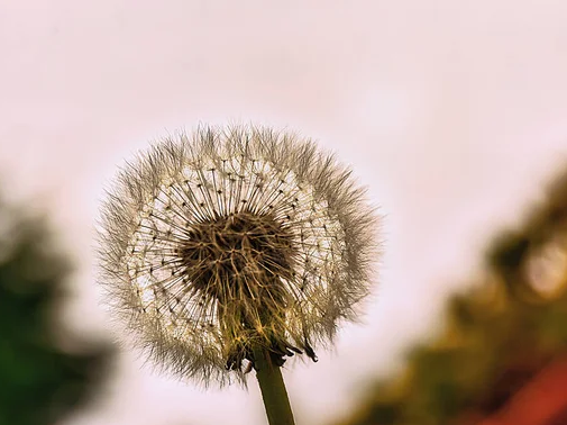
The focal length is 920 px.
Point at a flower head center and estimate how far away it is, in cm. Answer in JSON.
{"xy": [236, 255], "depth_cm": 14.6}
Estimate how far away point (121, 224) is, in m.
0.15
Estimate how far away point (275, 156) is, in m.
0.15
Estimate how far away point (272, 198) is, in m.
0.15
